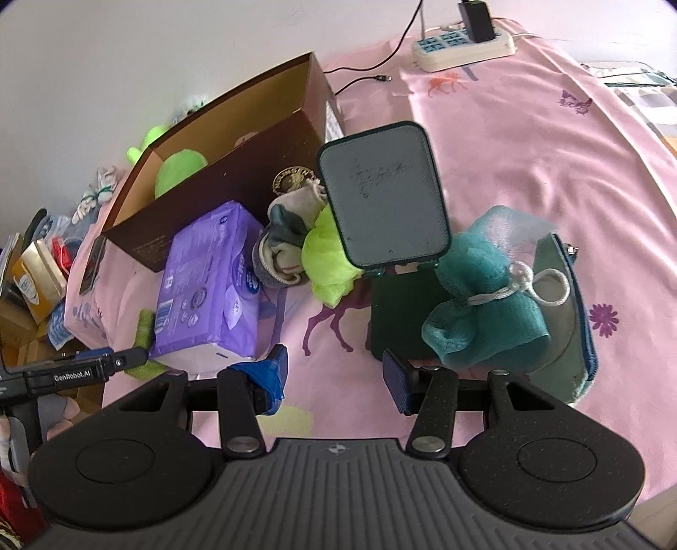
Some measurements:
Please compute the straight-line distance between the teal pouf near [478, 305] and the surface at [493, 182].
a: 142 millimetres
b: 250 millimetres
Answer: a
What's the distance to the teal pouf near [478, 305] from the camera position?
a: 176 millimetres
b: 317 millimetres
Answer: a
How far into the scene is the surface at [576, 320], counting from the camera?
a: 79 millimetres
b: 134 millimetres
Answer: b
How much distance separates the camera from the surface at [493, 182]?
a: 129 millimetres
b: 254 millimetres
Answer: b
